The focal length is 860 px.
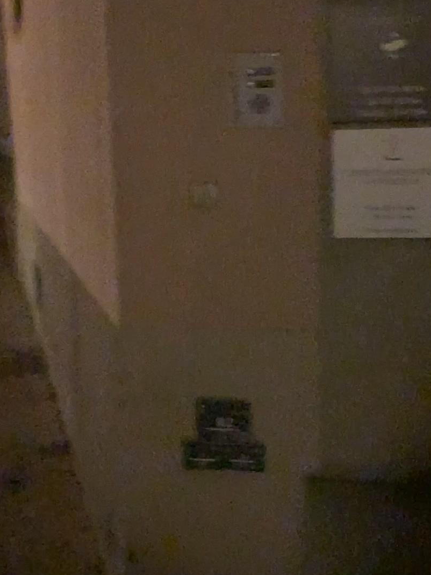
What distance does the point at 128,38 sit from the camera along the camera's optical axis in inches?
86.7

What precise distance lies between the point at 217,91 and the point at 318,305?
0.61 m

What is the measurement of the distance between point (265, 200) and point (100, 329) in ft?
1.92

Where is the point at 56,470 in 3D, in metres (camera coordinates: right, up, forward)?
(-0.68, -0.78, 3.72)

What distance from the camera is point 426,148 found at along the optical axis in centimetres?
210

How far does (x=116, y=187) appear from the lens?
2281 millimetres

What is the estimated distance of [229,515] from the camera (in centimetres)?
238

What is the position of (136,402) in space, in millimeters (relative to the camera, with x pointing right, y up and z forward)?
(-216, -316, 2397)

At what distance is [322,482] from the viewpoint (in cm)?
227

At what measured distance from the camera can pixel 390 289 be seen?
2179 millimetres

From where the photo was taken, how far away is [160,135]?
224cm

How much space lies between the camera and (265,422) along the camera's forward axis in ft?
7.59

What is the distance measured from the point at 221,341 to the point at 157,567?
2.25ft

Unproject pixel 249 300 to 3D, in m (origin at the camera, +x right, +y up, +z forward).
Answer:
(0.09, -0.04, 2.27)

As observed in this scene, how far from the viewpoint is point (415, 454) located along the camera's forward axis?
2.24 metres
